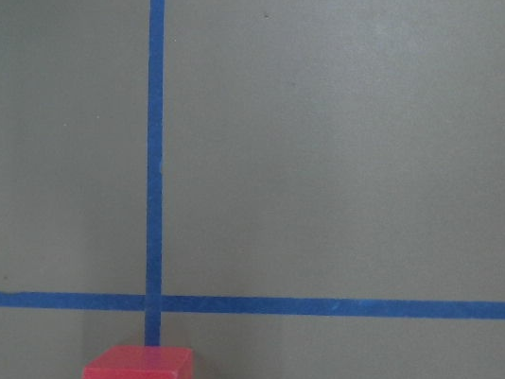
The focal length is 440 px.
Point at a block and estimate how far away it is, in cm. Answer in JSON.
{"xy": [131, 374], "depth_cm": 21.8}
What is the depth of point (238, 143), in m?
0.280
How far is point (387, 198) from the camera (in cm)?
26.4
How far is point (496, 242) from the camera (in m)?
0.253
